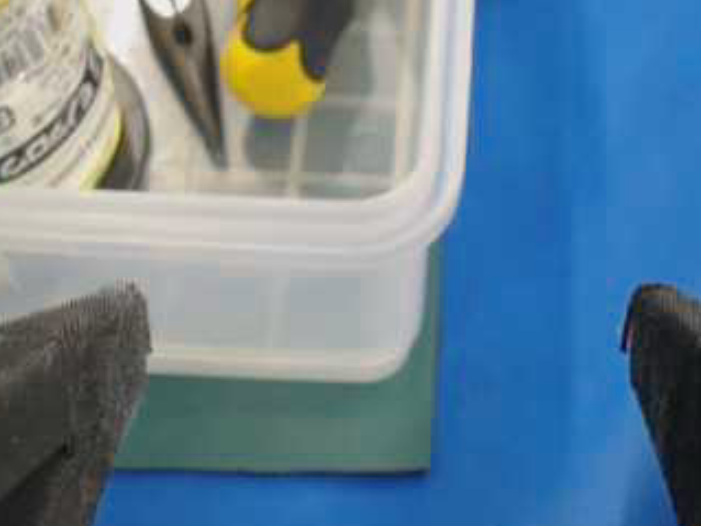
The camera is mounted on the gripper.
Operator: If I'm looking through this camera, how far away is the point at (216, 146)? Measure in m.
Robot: 0.340 m
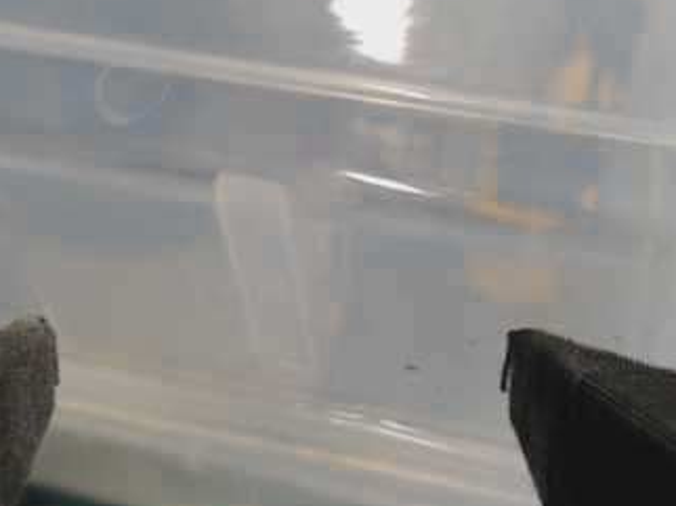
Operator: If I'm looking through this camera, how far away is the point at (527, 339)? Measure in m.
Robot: 0.159 m
